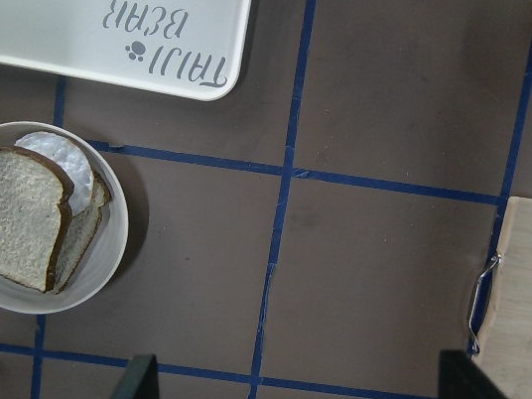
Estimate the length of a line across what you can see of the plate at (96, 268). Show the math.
True size ~ 19.9 cm
Edge pixels: (34, 122), (34, 313)
Size in the image = 313 - 122 = 191 px
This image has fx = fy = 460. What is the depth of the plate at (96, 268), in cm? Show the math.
Distance = focal length * true size / size in the image = 460 * 19.9 / 191 = 47.9 cm
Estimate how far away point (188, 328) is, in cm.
51.2
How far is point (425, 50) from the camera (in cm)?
47.6
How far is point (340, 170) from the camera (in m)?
0.49
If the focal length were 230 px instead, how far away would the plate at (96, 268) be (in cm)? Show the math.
Distance = focal length * true size / size in the image = 230 * 19.9 / 191 = 24.0 cm
